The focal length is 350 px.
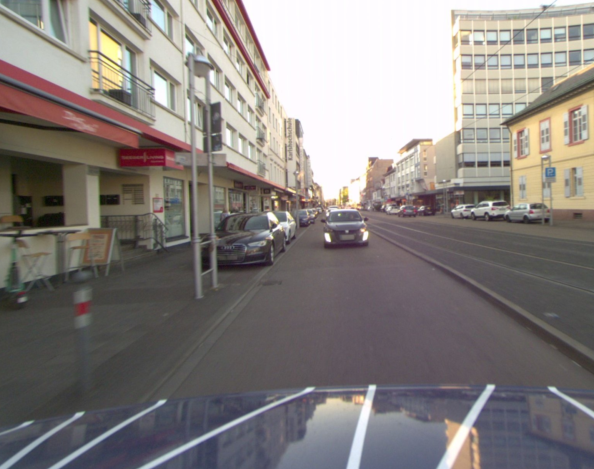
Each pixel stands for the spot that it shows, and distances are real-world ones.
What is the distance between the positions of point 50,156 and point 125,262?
3828 mm

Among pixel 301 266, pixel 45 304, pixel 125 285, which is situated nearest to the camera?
pixel 45 304

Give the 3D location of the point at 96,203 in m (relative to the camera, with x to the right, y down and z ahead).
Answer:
(-4.90, -0.84, 10.28)

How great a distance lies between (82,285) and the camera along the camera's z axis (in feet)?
30.0

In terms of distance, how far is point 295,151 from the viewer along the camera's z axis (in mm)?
50550

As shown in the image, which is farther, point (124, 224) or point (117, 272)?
point (124, 224)

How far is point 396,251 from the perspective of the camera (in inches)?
466

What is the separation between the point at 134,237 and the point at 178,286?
522 centimetres

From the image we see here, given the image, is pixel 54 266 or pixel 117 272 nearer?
pixel 54 266

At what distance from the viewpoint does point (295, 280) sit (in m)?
8.40

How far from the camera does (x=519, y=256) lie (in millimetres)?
8783

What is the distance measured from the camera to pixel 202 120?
726 centimetres

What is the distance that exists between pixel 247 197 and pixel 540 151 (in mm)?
23484

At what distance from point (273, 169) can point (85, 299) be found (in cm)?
3230

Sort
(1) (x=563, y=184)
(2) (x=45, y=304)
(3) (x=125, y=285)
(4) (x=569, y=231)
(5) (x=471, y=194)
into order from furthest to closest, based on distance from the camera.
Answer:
(5) (x=471, y=194), (1) (x=563, y=184), (4) (x=569, y=231), (3) (x=125, y=285), (2) (x=45, y=304)

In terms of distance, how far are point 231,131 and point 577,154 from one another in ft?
76.7

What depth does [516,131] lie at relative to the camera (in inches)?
1093

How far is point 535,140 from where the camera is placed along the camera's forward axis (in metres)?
24.9

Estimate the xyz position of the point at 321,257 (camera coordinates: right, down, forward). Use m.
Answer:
(0.96, 0.75, 11.76)

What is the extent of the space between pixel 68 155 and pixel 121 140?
378 centimetres

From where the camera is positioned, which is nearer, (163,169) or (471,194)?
(163,169)

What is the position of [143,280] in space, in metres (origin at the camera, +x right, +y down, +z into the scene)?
(-3.43, 1.06, 9.43)

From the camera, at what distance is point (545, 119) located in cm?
2333
